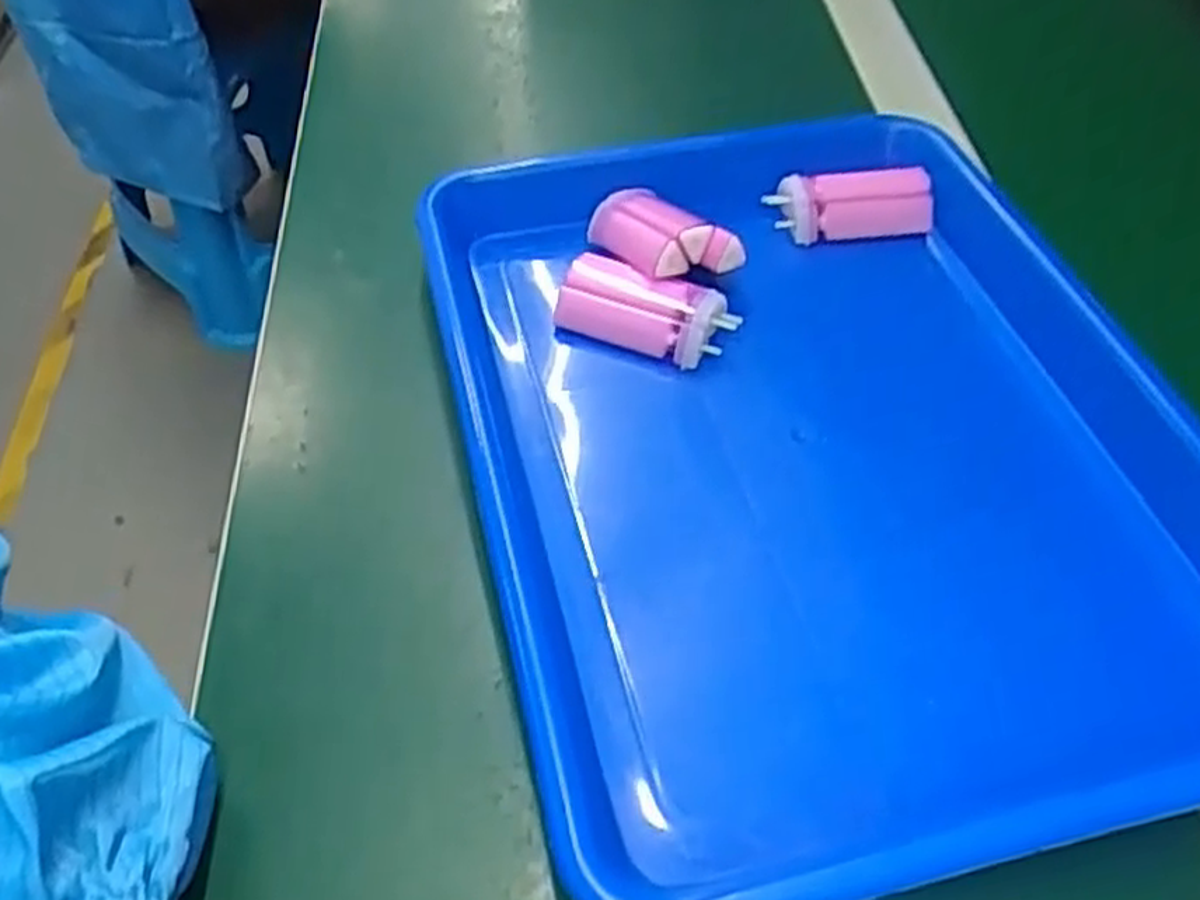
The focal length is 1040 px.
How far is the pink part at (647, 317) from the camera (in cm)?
42.1
